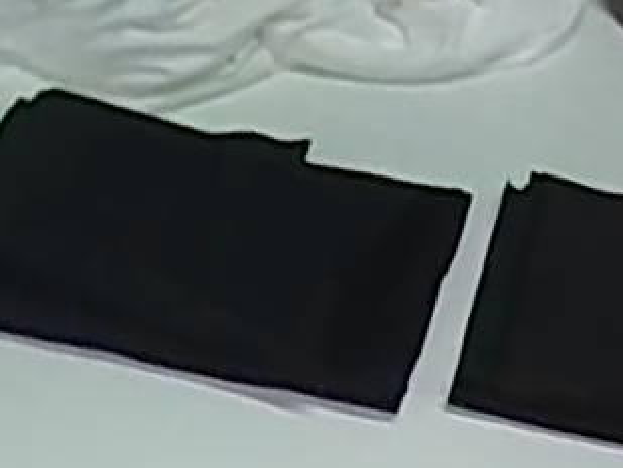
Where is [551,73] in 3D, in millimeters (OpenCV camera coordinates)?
(185, -124, 1076)

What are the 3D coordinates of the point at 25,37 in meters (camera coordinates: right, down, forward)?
(-0.220, -0.151, 1.098)

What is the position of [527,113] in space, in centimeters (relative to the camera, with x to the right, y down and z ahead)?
(16.3, -9.1, 105.4)

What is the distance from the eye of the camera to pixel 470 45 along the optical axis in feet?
3.725

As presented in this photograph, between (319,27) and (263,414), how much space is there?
0.383m

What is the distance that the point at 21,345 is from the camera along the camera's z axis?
2.762 ft

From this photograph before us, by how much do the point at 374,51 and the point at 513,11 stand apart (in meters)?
0.116

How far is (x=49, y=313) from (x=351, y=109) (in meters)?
0.321

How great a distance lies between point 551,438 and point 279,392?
16.3 centimetres

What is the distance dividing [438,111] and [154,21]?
0.733 feet

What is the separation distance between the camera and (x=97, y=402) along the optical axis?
0.829 meters

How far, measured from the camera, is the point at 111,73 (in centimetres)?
104.5

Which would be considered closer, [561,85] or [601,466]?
[601,466]

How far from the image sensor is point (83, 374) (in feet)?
2.725

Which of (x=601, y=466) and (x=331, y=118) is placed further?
(x=331, y=118)

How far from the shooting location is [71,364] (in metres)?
0.832

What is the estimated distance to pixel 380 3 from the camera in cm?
115.0

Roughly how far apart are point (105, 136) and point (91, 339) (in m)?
0.211

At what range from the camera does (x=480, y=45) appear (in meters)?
1.134

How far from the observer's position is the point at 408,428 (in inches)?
32.23
